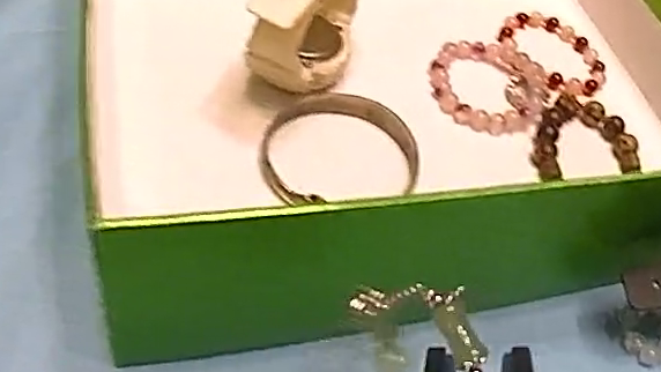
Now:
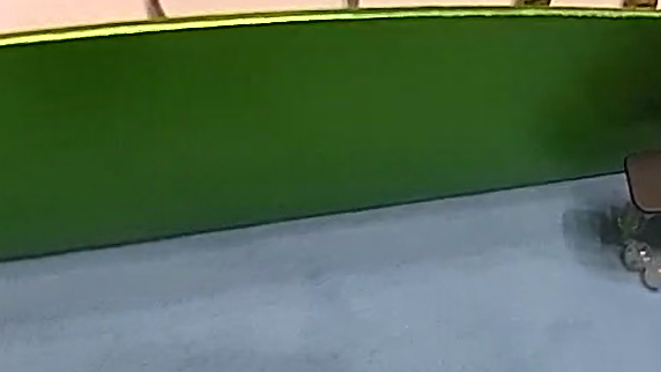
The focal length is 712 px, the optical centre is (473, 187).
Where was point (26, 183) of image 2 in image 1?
[218, 305]
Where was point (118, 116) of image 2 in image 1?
[298, 260]
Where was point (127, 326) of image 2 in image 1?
out of view
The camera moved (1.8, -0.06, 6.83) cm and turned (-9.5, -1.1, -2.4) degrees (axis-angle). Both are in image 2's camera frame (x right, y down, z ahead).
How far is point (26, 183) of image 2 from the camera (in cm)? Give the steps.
In image 1: (218, 305)
Lens distortion: too large to triangulate
Depth by eye ≈ 11.2 cm
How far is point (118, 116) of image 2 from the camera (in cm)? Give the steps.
In image 1: (298, 260)
Lens distortion: too large to triangulate
Depth by eye ≈ 10.6 cm
